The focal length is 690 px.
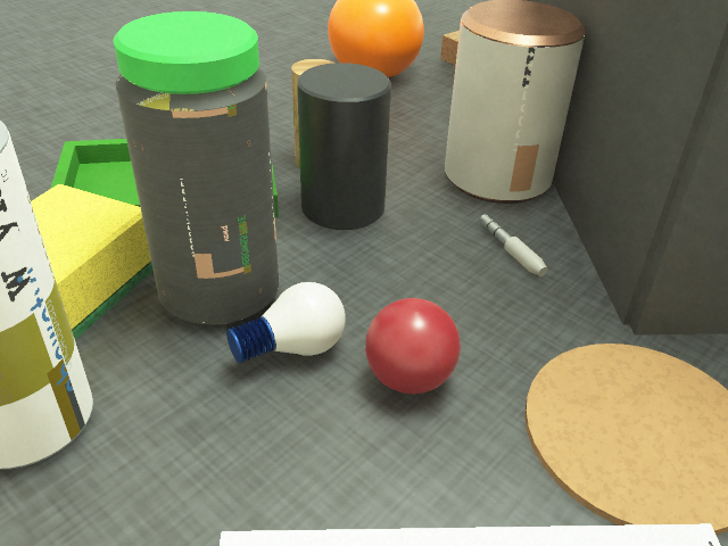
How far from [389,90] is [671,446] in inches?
9.08

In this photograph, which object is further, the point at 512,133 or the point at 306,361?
the point at 512,133

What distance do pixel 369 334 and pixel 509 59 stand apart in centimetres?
18.7

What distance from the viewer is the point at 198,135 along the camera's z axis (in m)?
0.280

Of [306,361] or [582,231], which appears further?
[582,231]

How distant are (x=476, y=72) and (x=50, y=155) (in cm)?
29.0

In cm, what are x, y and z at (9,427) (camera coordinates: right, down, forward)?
(-13.1, 5.7, 26.3)

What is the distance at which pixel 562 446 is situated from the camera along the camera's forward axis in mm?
289

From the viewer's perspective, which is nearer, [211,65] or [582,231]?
[211,65]

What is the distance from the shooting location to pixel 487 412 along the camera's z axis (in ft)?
1.013

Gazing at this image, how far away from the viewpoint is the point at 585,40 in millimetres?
410

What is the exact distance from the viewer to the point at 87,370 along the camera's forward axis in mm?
324

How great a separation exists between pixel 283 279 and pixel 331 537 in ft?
0.548

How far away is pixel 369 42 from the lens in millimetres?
555

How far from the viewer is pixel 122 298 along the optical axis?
364 millimetres

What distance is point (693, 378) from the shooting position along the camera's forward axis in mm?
322

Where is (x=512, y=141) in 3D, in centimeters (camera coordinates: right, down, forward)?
(9.0, -8.0, 41.6)
